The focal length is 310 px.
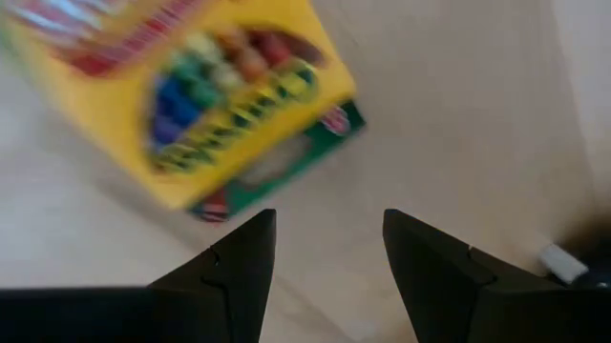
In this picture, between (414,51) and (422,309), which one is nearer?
(422,309)

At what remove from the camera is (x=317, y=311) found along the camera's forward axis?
0.510 feet

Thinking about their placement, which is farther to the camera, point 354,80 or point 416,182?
point 416,182

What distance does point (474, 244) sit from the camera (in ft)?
0.496

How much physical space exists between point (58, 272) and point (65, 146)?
5.6 centimetres

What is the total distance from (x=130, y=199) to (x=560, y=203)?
7.56 inches

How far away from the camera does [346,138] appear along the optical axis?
0.360 feet

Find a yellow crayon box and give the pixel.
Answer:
(206, 100)

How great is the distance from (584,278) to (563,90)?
0.096 m

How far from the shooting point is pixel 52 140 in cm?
10.0

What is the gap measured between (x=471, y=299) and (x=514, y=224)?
0.370ft

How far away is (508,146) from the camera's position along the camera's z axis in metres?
0.130

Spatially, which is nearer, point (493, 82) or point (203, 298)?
point (203, 298)

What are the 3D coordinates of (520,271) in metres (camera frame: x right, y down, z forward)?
(0.046, 0.021, 0.065)

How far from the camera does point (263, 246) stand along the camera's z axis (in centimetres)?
8.5

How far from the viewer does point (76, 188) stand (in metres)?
0.109

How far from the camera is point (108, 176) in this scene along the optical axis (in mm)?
109

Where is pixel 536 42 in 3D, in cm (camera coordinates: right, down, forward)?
(8.4, -4.6, 11.2)
